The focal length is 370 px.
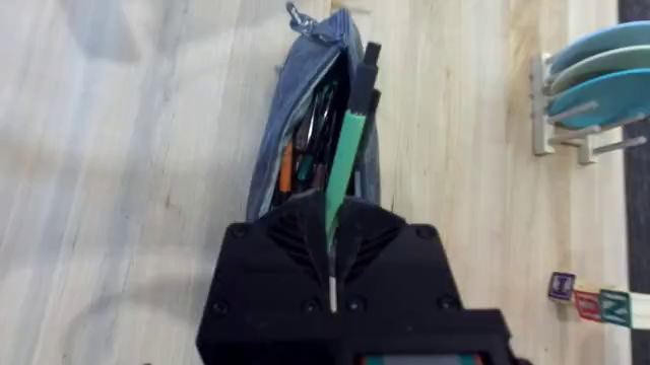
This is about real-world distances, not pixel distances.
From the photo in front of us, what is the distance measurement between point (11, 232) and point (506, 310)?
459mm

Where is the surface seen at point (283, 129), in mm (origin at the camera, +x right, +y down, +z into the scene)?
(-33, -35, 270)

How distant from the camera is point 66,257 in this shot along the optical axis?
0.29 m

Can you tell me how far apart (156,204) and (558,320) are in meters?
0.43

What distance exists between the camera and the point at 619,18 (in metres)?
0.52

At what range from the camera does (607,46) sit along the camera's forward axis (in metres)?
0.37

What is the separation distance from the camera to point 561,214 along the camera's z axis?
436mm

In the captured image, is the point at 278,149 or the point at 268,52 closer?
the point at 278,149

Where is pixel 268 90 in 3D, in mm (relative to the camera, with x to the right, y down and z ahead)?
(-59, -84, 362)

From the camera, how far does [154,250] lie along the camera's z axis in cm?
31.3

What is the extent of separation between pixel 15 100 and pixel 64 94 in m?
0.04

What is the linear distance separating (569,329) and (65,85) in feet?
1.83

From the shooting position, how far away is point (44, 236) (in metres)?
0.29

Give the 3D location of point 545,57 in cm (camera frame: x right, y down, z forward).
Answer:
(26.2, -14.5, 44.9)

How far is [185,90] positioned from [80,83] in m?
0.08

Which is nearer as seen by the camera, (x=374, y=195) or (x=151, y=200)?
(x=374, y=195)

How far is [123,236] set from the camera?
308 millimetres

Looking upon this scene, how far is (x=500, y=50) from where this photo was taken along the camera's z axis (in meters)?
0.45

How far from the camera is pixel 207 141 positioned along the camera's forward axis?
339 mm

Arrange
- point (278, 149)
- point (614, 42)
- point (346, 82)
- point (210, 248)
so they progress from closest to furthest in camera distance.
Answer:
point (278, 149) → point (346, 82) → point (210, 248) → point (614, 42)

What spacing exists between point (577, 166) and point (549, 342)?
209mm

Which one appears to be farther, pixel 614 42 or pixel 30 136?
pixel 614 42

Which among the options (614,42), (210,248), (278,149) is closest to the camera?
(278,149)
